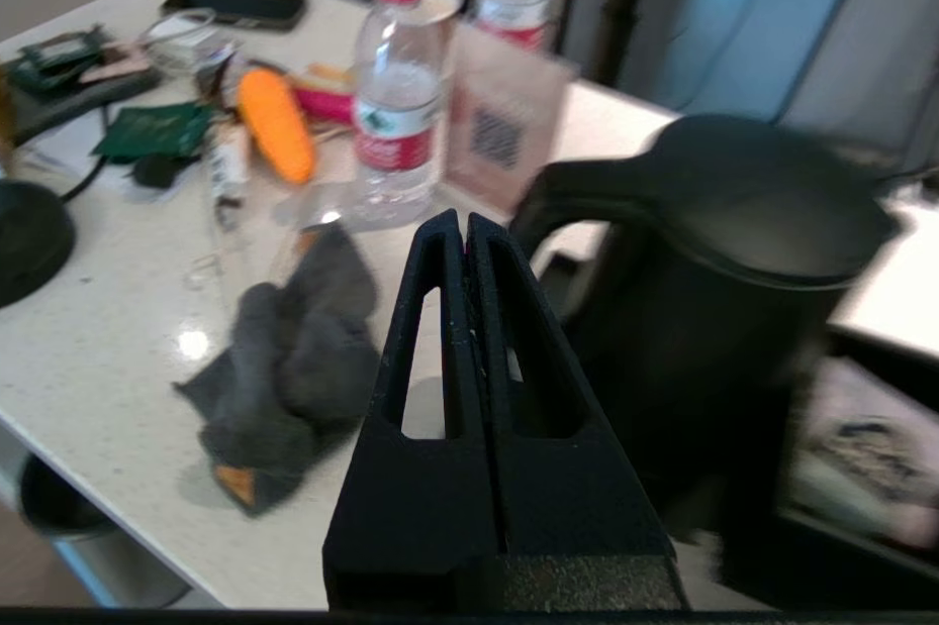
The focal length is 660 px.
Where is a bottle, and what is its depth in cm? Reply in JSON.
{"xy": [398, 45], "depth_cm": 44.7}
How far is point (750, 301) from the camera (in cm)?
29.7
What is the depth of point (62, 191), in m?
0.568
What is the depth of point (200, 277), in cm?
50.8
